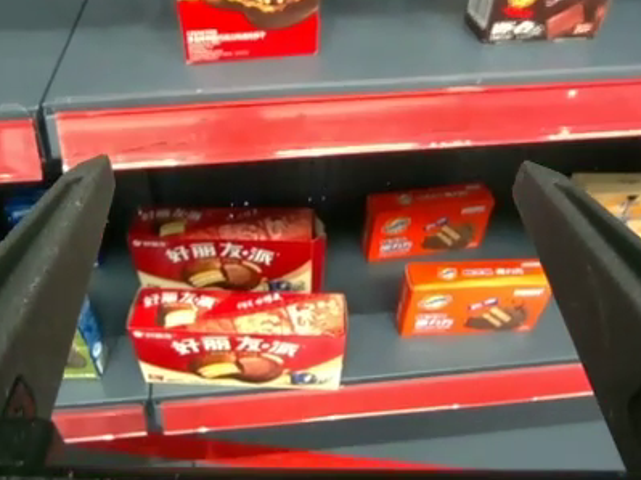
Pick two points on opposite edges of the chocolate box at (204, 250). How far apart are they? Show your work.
Real size ≈ 24.4 cm
Opposite edges: (130, 250), (323, 250)
Apparent size = 323 - 130 = 193 px
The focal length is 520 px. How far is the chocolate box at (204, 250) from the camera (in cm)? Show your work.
Depth = focal length · real size / apparent size = 520 · 24.4 / 193 = 65.7 cm
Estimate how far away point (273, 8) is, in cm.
36.7
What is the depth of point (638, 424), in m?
0.081
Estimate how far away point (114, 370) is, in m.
0.618
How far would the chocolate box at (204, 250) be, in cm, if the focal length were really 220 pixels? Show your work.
Depth = focal length · real size / apparent size = 220 · 24.4 / 193 = 27.8 cm
